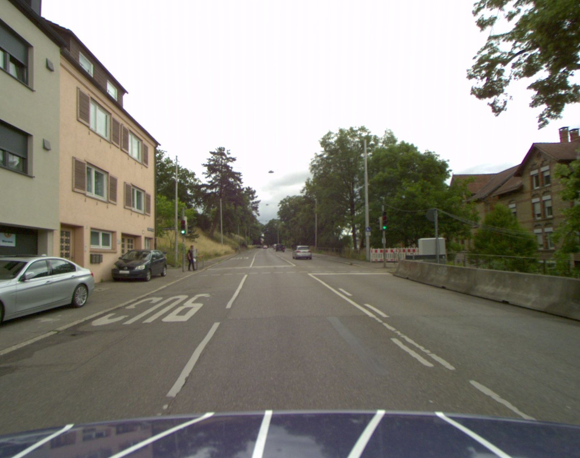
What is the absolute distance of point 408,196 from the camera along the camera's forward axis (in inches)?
1003

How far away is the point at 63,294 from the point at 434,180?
28.2 meters

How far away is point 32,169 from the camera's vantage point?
10249mm

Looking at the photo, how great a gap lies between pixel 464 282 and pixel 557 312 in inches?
135

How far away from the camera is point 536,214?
36717 mm

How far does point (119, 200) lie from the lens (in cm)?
1616

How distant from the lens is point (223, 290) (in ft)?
40.8

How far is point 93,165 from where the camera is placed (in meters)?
14.0

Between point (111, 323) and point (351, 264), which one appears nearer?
point (111, 323)

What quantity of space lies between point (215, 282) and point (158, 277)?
4.36 meters

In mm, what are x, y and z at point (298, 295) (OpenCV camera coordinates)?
(272, 2528, 12503)

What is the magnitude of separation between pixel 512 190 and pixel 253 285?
38.1 m

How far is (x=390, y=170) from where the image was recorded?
1209 inches

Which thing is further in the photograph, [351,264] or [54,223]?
[351,264]

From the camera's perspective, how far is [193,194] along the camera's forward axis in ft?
222

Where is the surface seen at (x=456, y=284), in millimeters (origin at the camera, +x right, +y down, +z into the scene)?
(5573, 1915, 11514)

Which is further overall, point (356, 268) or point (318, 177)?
point (318, 177)

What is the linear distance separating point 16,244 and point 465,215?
26598 mm

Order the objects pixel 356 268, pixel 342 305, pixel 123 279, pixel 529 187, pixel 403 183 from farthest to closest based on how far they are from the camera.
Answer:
pixel 529 187, pixel 403 183, pixel 356 268, pixel 123 279, pixel 342 305

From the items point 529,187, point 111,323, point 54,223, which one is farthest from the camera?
point 529,187

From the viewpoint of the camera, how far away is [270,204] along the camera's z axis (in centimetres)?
5402

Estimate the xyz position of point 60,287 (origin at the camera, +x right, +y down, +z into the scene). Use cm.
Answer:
(-572, 145, 783)

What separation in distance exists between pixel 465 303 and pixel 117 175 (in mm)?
15851
